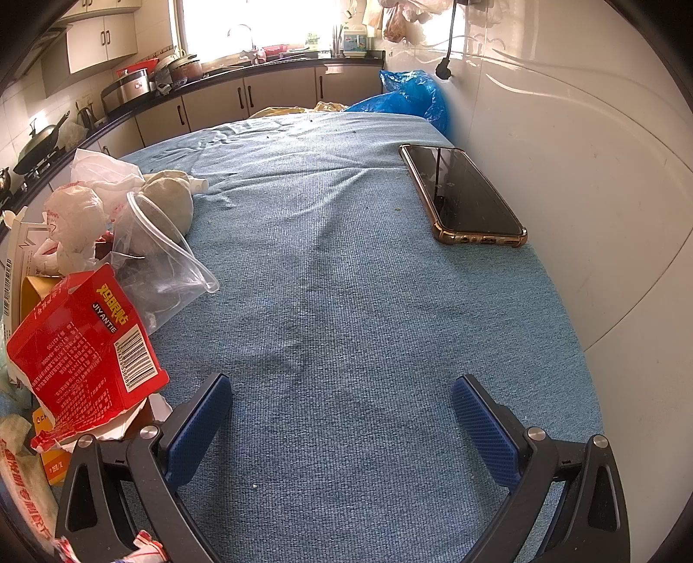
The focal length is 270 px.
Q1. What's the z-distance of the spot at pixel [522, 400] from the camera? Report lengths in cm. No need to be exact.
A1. Around 10 cm.

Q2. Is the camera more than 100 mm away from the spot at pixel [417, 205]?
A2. Yep.

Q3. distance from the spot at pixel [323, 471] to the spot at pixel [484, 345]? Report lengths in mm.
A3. Around 100 mm.

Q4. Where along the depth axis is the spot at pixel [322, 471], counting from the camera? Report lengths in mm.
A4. Around 91 mm.

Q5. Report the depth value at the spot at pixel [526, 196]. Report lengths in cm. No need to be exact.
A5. Around 31 cm.

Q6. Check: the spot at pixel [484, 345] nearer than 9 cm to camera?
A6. Nope.

